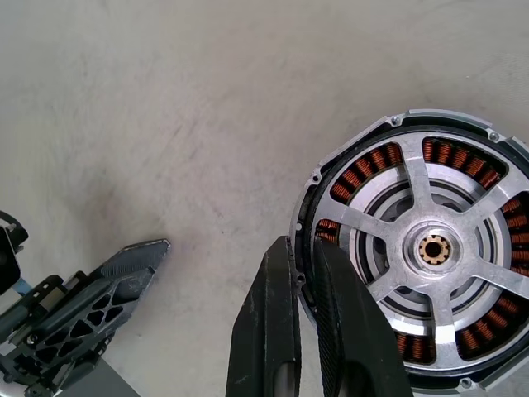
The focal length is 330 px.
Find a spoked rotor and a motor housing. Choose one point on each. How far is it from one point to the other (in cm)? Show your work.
Spoked rotor: pixel (432, 247), depth: about 9.5 cm
Motor housing: pixel (331, 178), depth: about 10.4 cm
Difference in the image plane: about 3.5 cm
Depth difference = 10.4 - 9.5 = 0.9 cm
Total distance = sqrt(difference in the image plane^2 + depth difference^2) = sqrt(3.5^2 + 0.9^2) = 3.6 cm
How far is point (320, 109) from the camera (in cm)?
16.0
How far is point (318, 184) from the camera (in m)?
0.105
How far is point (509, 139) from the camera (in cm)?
9.1
